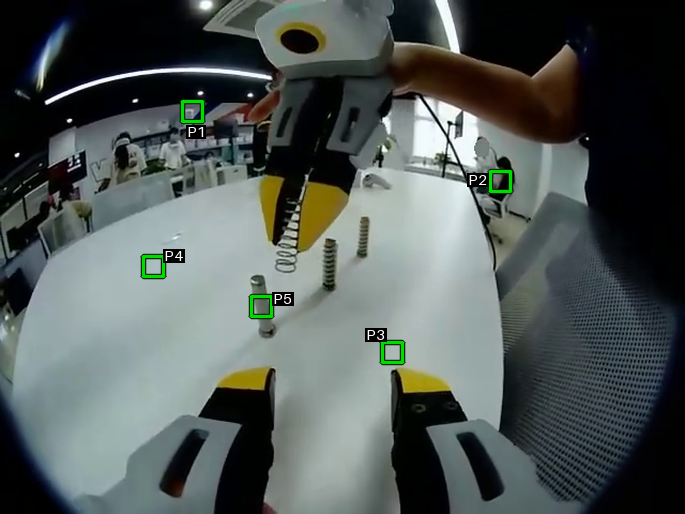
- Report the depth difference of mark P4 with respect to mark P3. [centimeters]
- 11 cm
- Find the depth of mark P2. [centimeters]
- 259 cm
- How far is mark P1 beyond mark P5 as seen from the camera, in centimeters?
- 292 cm
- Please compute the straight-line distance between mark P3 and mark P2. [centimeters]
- 362 cm
